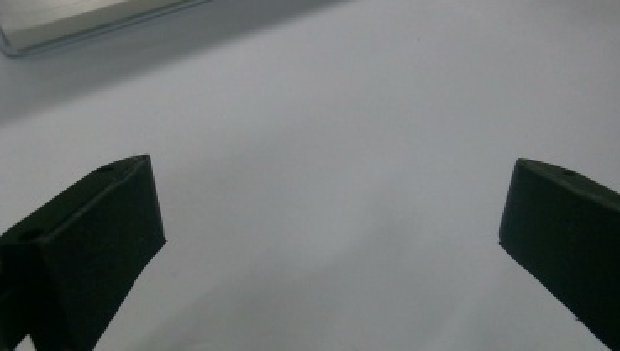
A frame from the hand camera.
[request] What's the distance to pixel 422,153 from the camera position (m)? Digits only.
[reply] 0.179
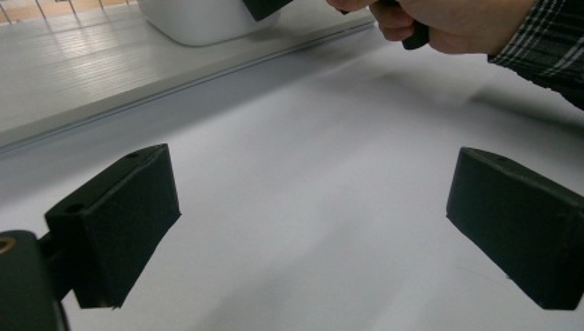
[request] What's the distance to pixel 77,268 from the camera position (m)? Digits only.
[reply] 0.063
